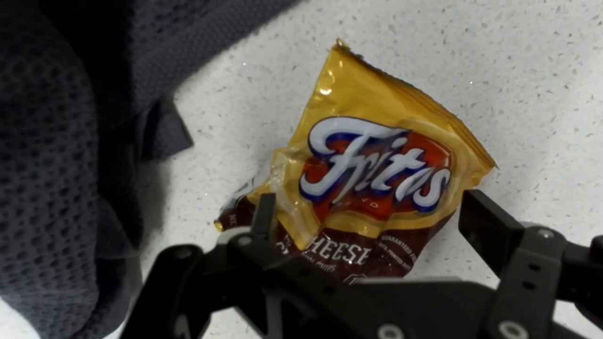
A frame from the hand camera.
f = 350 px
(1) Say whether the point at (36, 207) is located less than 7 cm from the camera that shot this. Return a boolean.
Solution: False
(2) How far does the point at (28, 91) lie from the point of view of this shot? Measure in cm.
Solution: 11.1 cm.
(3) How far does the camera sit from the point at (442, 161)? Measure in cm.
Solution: 16.5 cm.
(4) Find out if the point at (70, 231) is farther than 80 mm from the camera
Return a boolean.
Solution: True
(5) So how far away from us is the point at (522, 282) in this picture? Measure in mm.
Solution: 87 mm.
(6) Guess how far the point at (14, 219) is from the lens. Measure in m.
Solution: 0.116 m.
